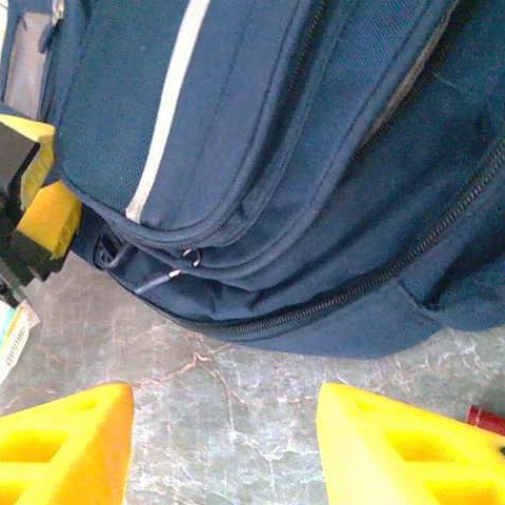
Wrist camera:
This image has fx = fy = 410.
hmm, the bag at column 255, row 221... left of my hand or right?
right
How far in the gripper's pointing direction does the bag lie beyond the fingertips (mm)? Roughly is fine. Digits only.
88
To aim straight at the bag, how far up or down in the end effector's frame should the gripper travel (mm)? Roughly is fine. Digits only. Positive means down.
-9
